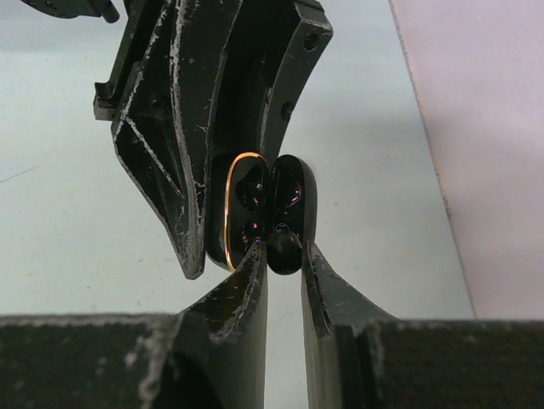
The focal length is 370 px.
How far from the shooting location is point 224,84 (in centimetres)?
16.5

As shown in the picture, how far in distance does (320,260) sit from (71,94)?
0.432m

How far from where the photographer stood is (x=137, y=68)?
0.528 ft

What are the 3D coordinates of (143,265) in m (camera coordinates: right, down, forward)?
(-0.150, 0.072, 0.439)

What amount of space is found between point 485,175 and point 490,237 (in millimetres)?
111

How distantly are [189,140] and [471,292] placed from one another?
0.701m

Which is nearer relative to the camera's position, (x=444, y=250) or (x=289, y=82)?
(x=289, y=82)

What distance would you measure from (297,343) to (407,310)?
21.3 cm

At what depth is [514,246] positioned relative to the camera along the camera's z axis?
60.3cm

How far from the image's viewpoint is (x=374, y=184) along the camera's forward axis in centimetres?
62.0

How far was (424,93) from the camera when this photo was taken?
0.705 meters

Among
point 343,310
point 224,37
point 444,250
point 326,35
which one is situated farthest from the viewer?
point 444,250

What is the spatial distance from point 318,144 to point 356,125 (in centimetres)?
9.1

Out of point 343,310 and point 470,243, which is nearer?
point 343,310

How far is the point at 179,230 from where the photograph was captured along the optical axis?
174 millimetres

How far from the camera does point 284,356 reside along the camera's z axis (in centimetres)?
49.4

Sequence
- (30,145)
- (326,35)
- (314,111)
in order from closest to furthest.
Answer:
(326,35)
(30,145)
(314,111)

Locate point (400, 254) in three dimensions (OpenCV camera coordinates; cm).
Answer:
(21.9, 8.5, 61.9)

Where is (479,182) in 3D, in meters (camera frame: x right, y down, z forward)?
(0.368, -0.040, 0.638)

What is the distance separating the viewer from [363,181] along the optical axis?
0.610 metres

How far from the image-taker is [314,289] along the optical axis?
3.67 inches

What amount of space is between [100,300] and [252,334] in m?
0.402

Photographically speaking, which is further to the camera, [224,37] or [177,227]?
[177,227]
